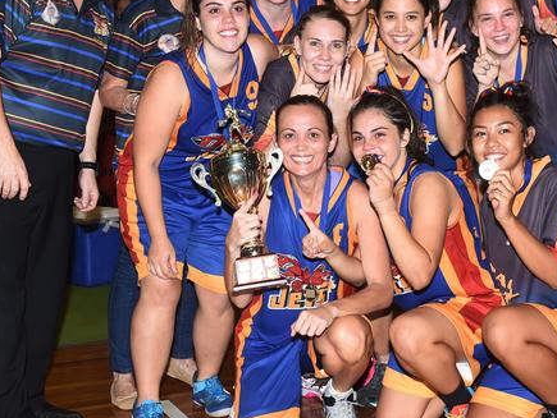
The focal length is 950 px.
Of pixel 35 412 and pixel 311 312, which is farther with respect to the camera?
pixel 35 412

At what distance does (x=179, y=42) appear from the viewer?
3.48 metres

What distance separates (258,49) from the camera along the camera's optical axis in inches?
131

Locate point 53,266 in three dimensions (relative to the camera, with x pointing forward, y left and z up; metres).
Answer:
(3.16, 0.73, -0.19)

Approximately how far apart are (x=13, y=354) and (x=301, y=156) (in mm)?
1073

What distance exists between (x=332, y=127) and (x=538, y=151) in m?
0.78

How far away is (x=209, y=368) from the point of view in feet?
11.5

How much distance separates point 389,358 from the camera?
3.55 metres

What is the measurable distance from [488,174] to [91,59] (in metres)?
1.30

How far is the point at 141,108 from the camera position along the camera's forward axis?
3.11 meters

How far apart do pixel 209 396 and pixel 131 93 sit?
1.15 m

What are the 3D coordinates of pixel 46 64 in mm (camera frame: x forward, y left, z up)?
(2959, 711, 445)

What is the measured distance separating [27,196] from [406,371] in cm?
131

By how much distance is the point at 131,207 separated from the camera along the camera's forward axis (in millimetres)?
3328

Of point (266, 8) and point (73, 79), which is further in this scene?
point (266, 8)

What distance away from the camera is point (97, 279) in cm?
599

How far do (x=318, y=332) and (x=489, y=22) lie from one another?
1270 mm

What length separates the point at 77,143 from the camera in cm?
307

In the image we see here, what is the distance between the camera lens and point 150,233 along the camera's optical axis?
3.14 meters

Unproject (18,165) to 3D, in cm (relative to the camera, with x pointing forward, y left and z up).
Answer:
(284, 76, 13)
